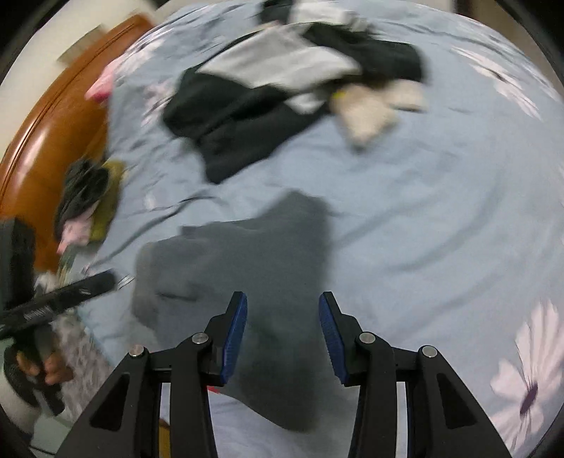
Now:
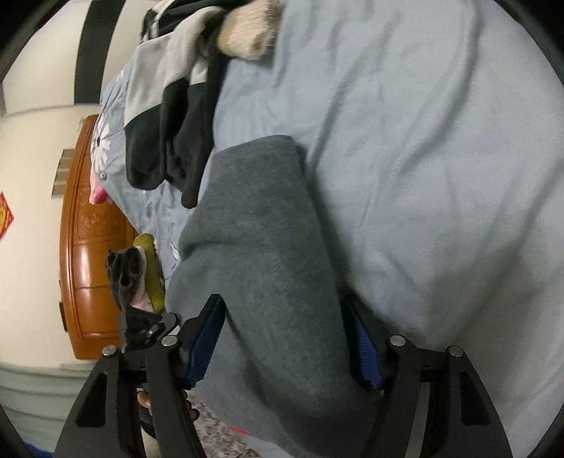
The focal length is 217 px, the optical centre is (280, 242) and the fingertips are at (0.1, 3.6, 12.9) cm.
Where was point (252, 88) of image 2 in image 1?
[333, 154]
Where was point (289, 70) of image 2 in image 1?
[367, 170]
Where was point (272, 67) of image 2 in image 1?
[358, 155]
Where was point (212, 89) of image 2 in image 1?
[302, 122]
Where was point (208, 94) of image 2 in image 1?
[297, 123]
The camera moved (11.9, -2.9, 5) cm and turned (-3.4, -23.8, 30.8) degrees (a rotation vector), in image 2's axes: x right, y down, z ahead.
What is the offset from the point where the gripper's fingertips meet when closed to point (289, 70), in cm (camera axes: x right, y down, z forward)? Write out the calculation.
Same point in image 1: (367, 170)
Lens distortion: noticeable, but triangulation still works here
Corrected for the turn = (367, 170) rotated by (3.4, 23.8, -30.8) degrees = (424, 62)
Parallax in x = 424 - 289 = 135 px
Pixels from centre = 424 - 280 = 144 px
Depth = (focal length × move right - pixels from centre × move ahead) / parallax = (217 × 11.9 - 144 × 5) / 135 = (2582.3 - 720) / 135 = 1862.3 / 135 = 13.8 cm
Right of the camera ≈ 0.7 cm
Down from the camera ≈ -14.3 cm
From the fingertips = (right, down, depth) - fingertips = (0.7, -14.3, 13.8) - (0.1, 3.6, 12.9) = (0.6, -17.9, 0.9) cm
Between the fingers? no
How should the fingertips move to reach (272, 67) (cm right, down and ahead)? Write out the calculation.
Same point in image 1: (358, 155)
Lens distortion: too large to triangulate
Estimated depth ≈ 14.2 cm
Right of the camera ≈ -0.7 cm
Down from the camera ≈ -15.2 cm
From the fingertips = (right, down, depth) - fingertips = (-0.7, -15.2, 14.2) - (0.1, 3.6, 12.9) = (-0.8, -18.8, 1.3) cm
Between the fingers? no
